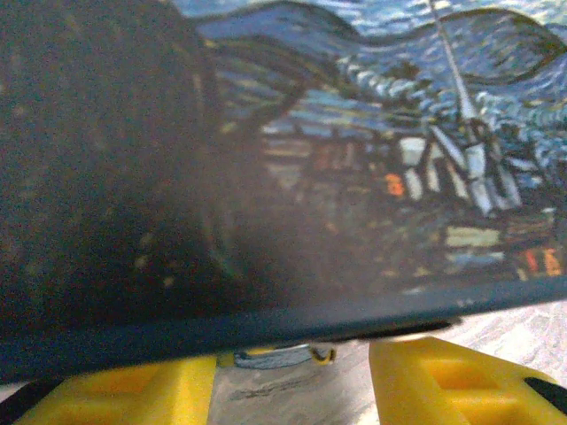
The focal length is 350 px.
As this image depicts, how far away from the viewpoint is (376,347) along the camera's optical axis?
87 mm

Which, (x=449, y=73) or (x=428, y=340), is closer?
(x=449, y=73)

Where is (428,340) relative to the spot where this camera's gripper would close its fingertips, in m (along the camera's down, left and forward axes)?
(-0.006, -0.031, -0.015)

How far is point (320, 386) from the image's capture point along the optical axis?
0.336 feet

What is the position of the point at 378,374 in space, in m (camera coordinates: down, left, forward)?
(0.040, -0.022, 0.085)

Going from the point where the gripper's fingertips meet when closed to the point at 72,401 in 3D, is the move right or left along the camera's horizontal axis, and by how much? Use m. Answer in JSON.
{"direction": "left", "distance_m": 0.037}

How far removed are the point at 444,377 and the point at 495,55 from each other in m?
0.061

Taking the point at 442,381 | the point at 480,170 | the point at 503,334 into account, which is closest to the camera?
the point at 480,170

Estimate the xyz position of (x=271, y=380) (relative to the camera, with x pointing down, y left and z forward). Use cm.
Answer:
(4.8, 0.5, 9.8)

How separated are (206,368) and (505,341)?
11.2 centimetres

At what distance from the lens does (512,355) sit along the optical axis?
128 millimetres

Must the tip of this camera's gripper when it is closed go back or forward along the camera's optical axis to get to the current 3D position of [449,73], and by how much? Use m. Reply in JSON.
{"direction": "back", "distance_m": 0.042}

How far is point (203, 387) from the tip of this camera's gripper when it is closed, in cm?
2.5

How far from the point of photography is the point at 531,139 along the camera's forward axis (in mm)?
52

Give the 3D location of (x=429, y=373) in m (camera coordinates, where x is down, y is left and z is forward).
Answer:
(0.030, -0.027, 0.065)

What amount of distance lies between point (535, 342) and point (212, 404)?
12.4 cm

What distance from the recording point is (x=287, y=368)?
0.101 metres

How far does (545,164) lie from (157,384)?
0.241 ft

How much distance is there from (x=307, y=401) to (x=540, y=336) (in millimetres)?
101

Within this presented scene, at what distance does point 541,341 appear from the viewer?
135 mm

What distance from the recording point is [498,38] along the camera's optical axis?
0.187 ft

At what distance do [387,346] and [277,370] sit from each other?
0.036m

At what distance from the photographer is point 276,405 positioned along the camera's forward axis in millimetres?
97

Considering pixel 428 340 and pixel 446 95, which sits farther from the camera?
pixel 428 340

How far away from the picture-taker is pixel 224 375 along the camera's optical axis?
0.311 ft

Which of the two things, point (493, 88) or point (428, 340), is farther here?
point (428, 340)

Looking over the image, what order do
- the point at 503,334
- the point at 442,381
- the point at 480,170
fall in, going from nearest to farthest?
the point at 480,170, the point at 442,381, the point at 503,334
